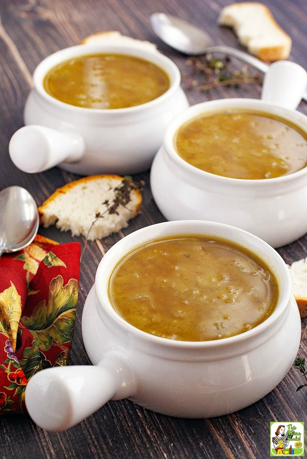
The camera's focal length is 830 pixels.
Question: What width must the gripper clear to close on the white ceramic soup crock at [167, 358], in cm? No need to be exact.
Answer: Approximately 11 cm.

Question: If you measured the slice of bread at [87, 207] with a tape, what would you get along its longest side, in cm? No need to be exact.
Answer: Approximately 8 cm.

Question: Looking at this picture, how long is the rim of soup bowl at [192, 229], in cm? No need to be exact.
Answer: Approximately 12 cm.

Question: Which is farther from the spot the photo was taken from, the bread crust at [85, 180] or the white ceramic soup crock at [167, 358]?
Answer: The bread crust.

Question: Estimate the physical length of the green split pea soup at [193, 288] from the picture. In cm, please. No need to be exact.
Answer: Approximately 10 cm.

Question: How long is the bread crust at [85, 180] from one end to the other, in cm? No need to be exact.
Answer: Approximately 8 cm.

